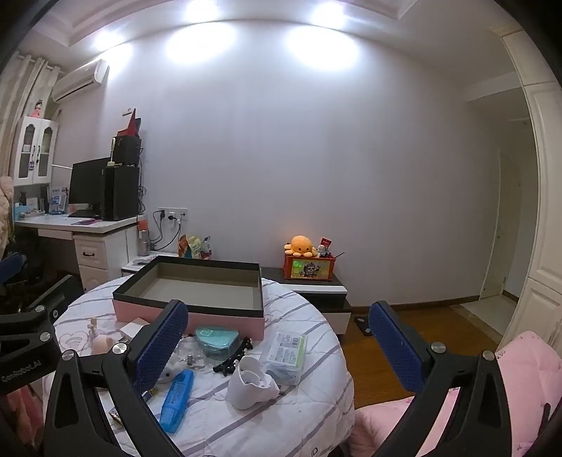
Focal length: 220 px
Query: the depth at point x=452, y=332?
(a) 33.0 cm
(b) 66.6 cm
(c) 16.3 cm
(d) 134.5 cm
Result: (d) 134.5 cm
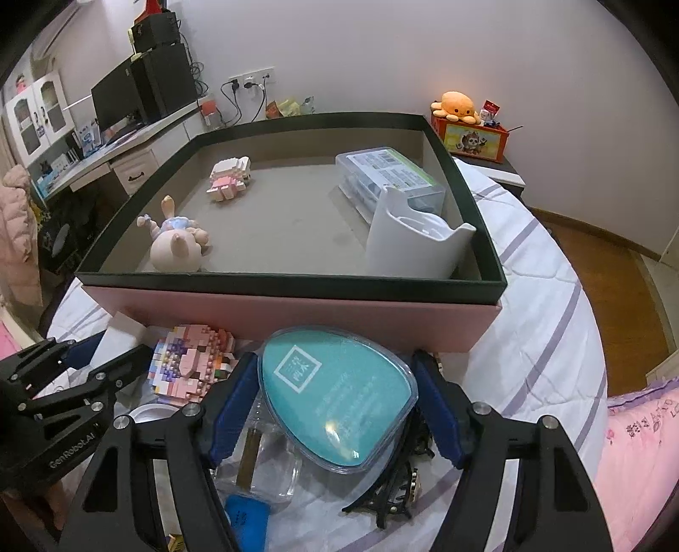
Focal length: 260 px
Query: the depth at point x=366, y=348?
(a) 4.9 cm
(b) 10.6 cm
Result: (b) 10.6 cm
